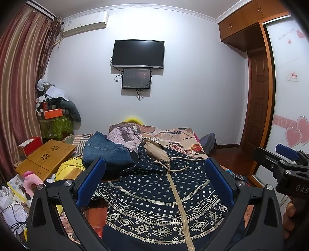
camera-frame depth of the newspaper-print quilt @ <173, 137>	97.8 centimeters.
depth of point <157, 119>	177.8 centimeters.
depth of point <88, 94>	155.4 centimeters.
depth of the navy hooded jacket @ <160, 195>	36.2 centimeters.
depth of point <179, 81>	167.1 centimeters.
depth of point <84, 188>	7.0 centimeters.
